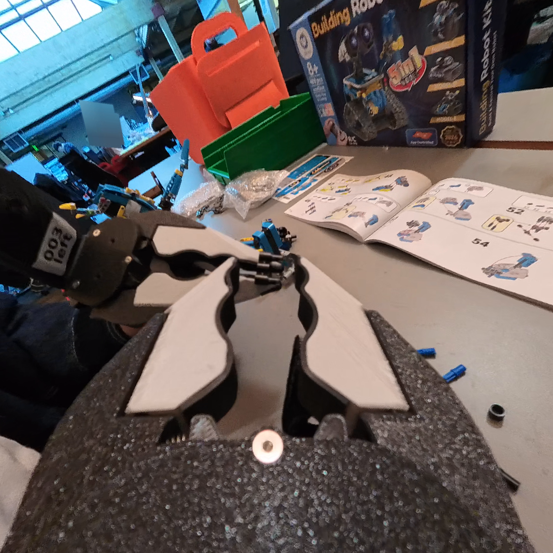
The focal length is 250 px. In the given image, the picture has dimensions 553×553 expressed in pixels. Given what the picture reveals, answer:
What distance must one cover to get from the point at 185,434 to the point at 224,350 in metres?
0.023

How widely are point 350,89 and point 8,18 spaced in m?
7.610

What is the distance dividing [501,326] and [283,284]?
203mm

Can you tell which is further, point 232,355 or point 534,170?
point 534,170

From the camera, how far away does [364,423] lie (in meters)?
0.060

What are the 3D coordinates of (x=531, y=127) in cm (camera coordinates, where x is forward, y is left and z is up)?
(35.2, -33.8, 19.7)

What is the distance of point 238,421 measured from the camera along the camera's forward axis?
0.209 meters

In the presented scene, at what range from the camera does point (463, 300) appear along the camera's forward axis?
8.39 inches

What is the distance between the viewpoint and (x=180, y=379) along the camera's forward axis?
0.068 m

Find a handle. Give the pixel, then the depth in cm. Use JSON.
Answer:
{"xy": [223, 81], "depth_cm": 67.3}

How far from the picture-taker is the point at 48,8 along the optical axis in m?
4.756

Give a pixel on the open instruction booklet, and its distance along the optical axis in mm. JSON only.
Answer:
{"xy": [442, 225], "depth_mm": 271}

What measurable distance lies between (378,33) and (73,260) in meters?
0.471

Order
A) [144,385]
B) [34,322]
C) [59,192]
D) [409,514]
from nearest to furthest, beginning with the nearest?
[409,514], [144,385], [34,322], [59,192]

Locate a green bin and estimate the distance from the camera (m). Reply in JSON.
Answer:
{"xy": [263, 147], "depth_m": 0.577}

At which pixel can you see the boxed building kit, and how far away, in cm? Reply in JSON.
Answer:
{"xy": [390, 65], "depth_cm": 38.2}

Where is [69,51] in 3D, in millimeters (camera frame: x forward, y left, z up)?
(4995, 4059, 4370)

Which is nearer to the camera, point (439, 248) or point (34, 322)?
point (439, 248)

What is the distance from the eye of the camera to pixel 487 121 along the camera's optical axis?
36.6 cm

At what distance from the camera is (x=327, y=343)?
80 millimetres

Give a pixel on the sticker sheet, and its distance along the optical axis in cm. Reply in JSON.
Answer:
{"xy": [308, 176], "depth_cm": 53.7}

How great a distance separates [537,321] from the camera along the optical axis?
18.1cm
